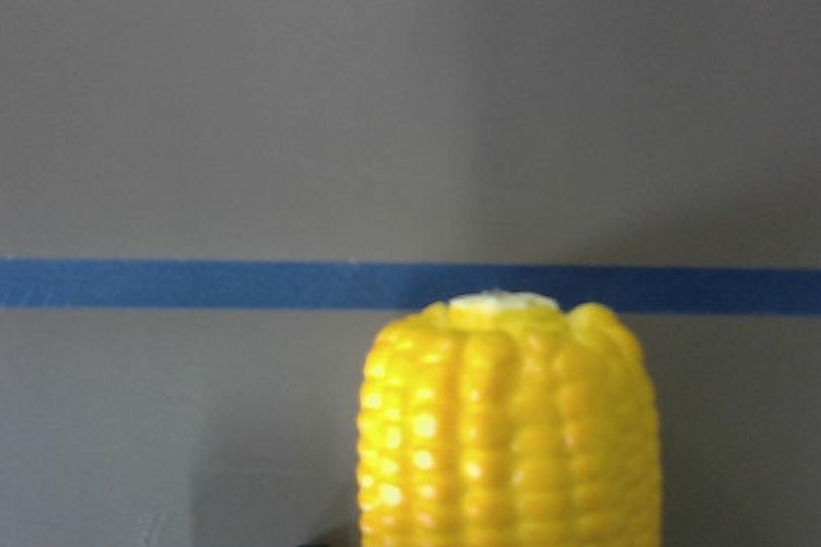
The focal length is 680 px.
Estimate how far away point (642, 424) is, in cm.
10.3
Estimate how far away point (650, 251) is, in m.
0.139
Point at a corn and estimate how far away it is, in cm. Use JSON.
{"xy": [507, 468], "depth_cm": 9.5}
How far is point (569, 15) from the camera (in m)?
0.134
